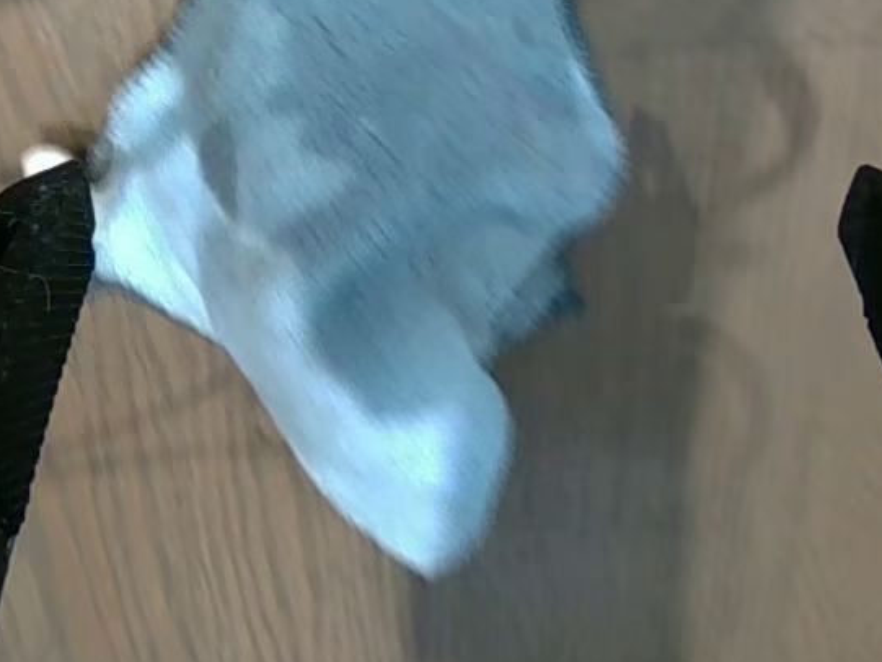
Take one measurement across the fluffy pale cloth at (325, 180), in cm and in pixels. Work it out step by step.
Real size ~ 12.6 cm
Endpoints: (116, 99), (566, 273)
Size in the image = sqrt((566 - 116)**2 + (273 - 99)**2) = 482 px
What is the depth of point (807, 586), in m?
0.363
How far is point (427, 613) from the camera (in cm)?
36.9
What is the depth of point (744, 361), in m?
0.317
